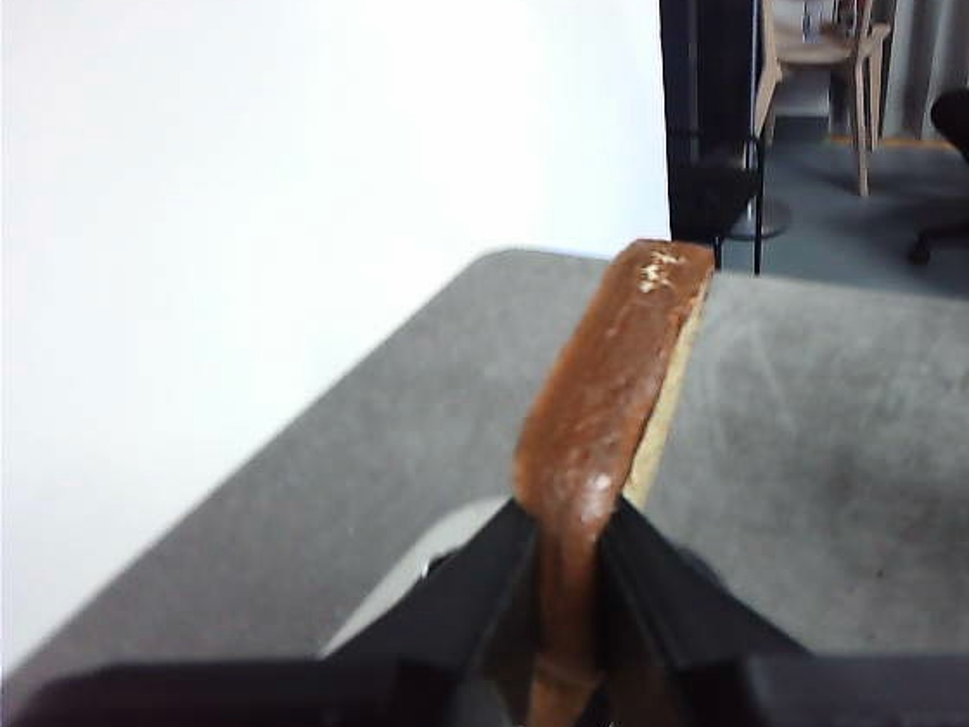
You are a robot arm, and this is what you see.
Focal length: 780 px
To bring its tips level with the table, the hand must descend 0.354m.
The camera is 0.450m above the table.
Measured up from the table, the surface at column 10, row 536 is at 0.084m.
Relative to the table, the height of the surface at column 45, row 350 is 0.186m.
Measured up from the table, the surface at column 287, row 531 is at 0.000m.
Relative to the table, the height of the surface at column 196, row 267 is 0.179m.
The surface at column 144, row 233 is 0.224m above the table.
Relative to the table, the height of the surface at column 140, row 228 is 0.228m.
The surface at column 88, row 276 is 0.215m above the table.
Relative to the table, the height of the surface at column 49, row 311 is 0.208m.
